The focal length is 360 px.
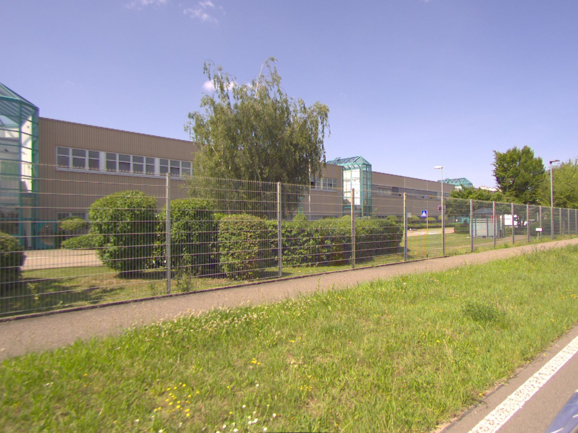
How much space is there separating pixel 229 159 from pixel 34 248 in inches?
732

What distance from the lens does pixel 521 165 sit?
139 ft

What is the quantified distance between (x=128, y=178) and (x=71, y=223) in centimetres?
3155

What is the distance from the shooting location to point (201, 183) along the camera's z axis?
63.7ft

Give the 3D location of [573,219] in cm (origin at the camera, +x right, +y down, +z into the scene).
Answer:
(2090, 18, 2576)

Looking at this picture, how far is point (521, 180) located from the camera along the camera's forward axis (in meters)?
41.4

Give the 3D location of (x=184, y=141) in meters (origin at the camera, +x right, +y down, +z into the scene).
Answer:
(-11.11, -7.67, 38.32)

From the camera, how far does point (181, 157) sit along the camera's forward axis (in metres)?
38.2

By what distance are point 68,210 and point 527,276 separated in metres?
8.90

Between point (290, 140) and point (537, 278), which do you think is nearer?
point (537, 278)

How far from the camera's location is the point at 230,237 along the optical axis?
8.97 metres

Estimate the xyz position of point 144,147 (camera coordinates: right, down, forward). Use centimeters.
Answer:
(-1412, -648, 3551)

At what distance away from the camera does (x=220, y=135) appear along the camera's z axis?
773 inches

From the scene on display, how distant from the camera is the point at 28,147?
89.1 ft

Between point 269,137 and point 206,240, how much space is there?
10.6 m

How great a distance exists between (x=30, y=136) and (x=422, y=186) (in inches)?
2646

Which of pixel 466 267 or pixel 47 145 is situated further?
pixel 47 145

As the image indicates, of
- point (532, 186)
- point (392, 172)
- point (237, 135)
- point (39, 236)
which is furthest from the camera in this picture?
point (392, 172)

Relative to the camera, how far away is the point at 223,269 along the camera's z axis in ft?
29.8

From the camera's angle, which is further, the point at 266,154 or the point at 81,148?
the point at 81,148

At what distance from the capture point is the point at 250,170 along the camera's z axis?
18178 mm

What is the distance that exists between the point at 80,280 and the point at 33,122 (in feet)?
91.8

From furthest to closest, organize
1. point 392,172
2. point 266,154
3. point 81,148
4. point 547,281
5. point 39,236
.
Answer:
1. point 392,172
2. point 81,148
3. point 39,236
4. point 266,154
5. point 547,281
